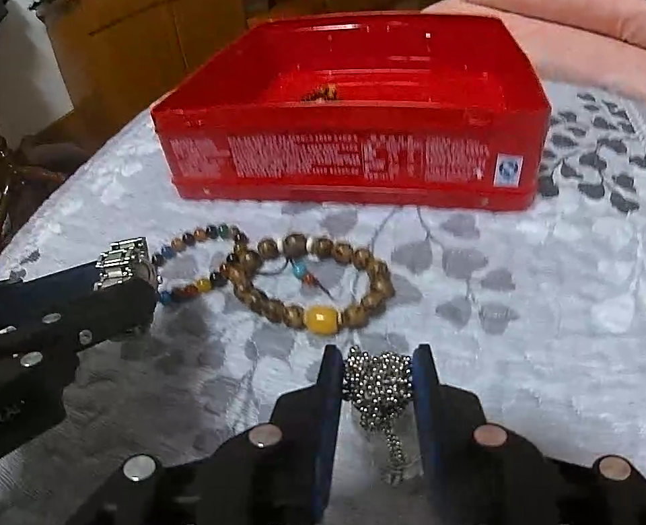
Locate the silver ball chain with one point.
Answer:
(379, 386)

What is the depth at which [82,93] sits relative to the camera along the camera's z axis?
57.34 inches

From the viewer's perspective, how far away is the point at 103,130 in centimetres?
151.5

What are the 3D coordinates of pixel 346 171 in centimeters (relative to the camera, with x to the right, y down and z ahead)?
(1.3, -5.3, 23.6)

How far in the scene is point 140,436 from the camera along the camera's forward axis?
165mm

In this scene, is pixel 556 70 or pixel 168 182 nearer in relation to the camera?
pixel 168 182

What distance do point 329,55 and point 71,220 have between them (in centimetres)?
29.8

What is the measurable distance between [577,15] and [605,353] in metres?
0.833

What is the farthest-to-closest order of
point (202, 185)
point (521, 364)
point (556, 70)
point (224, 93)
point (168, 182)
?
point (556, 70)
point (224, 93)
point (168, 182)
point (202, 185)
point (521, 364)

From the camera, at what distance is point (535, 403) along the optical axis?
0.149 meters

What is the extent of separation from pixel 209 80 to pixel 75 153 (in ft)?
4.850

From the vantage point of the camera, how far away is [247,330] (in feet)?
0.656

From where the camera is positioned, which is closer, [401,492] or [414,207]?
[401,492]

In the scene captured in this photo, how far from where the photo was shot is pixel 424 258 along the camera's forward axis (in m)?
0.216

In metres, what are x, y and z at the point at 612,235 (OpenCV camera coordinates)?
(0.172, -0.016, 0.204)

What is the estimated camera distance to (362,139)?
0.219 meters

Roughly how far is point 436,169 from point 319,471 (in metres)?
0.188

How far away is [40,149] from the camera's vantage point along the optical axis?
1.327 m
